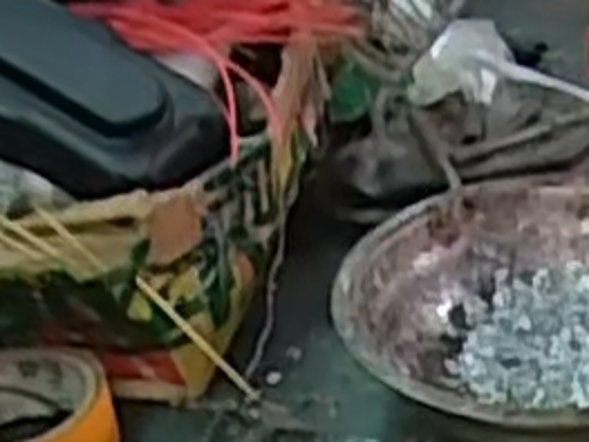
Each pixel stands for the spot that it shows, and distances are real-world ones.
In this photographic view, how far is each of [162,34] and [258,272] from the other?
0.281 ft

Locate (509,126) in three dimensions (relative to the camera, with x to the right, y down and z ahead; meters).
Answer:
(0.082, -0.036, 0.594)

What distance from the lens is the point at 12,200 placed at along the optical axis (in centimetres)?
49.5

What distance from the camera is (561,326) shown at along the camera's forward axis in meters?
0.480

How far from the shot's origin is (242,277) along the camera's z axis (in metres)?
0.502

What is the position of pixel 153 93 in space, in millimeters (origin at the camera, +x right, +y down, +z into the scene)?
(-43, -39, 485)

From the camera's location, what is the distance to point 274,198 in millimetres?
508

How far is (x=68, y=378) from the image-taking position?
0.490 meters

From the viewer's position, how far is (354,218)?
0.569 meters

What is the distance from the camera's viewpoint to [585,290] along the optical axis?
0.502 m

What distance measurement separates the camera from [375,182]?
56.8cm

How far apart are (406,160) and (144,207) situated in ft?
0.441

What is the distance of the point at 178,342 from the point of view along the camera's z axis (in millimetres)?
483

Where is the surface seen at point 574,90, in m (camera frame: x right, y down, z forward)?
(0.111, -0.052, 0.616)
